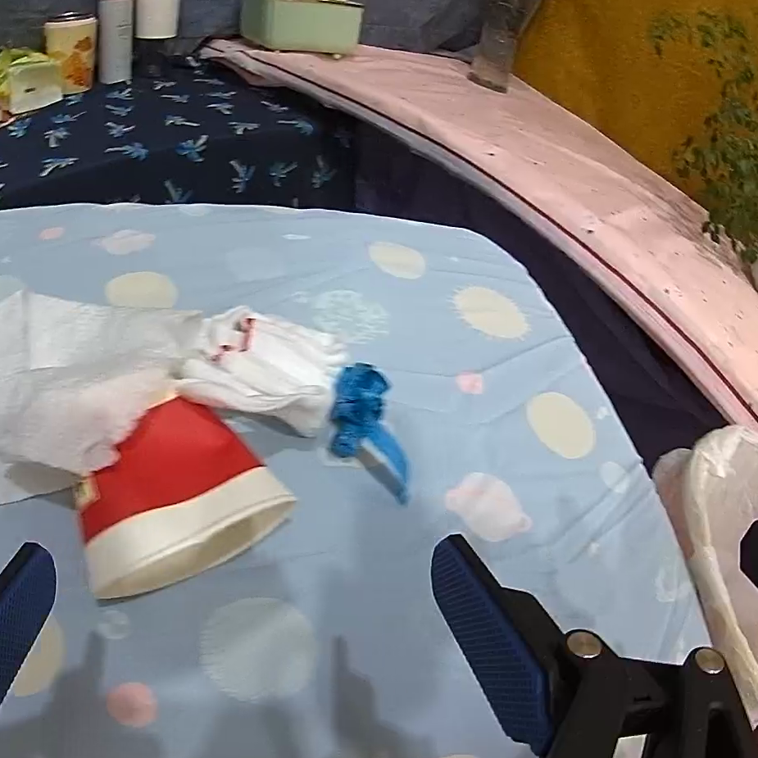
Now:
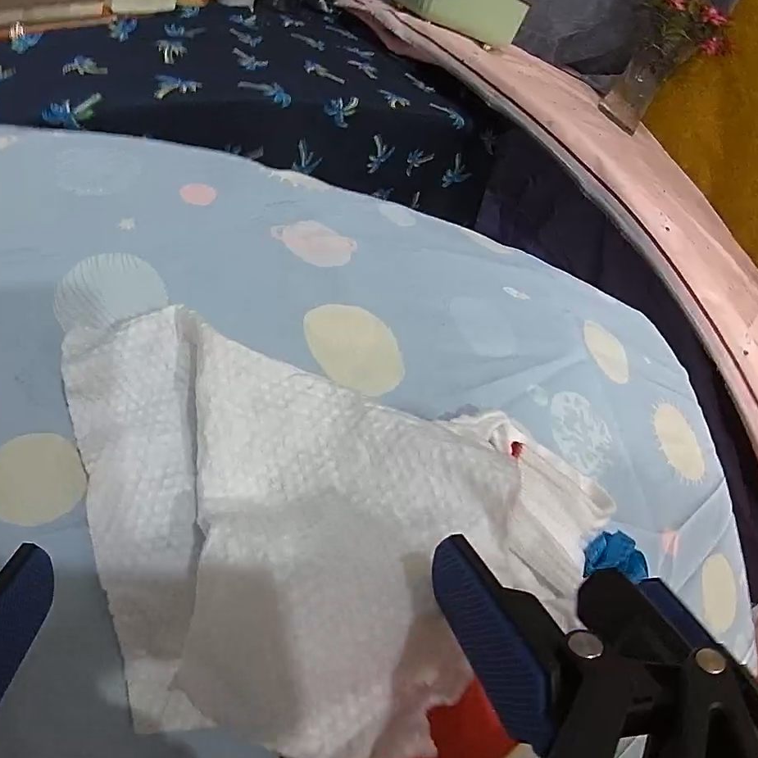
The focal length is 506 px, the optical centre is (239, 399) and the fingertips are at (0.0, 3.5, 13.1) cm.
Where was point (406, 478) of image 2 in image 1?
[131, 337]
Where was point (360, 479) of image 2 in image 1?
[110, 346]
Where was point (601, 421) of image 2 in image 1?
[377, 305]
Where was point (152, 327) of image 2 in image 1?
[8, 303]
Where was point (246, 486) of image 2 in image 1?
[48, 363]
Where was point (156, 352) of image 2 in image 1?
[12, 316]
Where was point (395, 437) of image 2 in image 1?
[128, 318]
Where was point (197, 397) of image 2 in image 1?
[26, 328]
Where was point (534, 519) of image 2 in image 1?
[258, 358]
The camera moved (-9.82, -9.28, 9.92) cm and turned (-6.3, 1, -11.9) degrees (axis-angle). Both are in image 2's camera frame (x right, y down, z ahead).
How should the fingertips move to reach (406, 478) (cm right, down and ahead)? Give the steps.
Match in image 1: (131, 337)
Lens distortion: small
Without the rotation = (131, 337) rotated by (6.3, -1, 11.9) degrees = (141, 257)
Shift in x = 141 - 406 = -265 px
Pixels from centre = 141 - 239 = -98 px
Depth = (focal length * move right - pixels from centre * move ahead) / shift = (506 * (-9.82) - (-98) * 9.92) / (-265) = (-4968.92 - (-972.16)) / (-265) = -3996.76 / (-265) = 15.1 cm
Right of the camera: about 5.2 cm
Down from the camera: about 2.5 cm
From the fingertips = (right, down, depth) - fingertips = (5.2, 2.5, 15.1) - (0.0, 3.5, 13.1) = (5.2, -1.0, 2.0) cm
Between the fingers? no
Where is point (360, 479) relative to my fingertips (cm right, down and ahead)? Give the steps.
Match in image 1: (110, 346)
Lens distortion: small
Without the rotation = (110, 346) rotated by (6.3, -1, 11.9) degrees = (118, 262)
Shift in x = 118 - 360 = -242 px
Pixels from centre = 118 - 239 = -121 px
Depth = (focal length * move right - pixels from centre * move ahead) / shift = (506 * (-9.82) - (-121) * 9.92) / (-242) = (-4968.92 - (-1200.32)) / (-242) = -3768.6 / (-242) = 15.6 cm
Right of the camera: about 3.8 cm
Down from the camera: about 2.6 cm
From the fingertips = (right, down, depth) - fingertips = (3.8, 2.6, 15.6) - (0.0, 3.5, 13.1) = (3.8, -0.9, 2.5) cm
Between the fingers? no
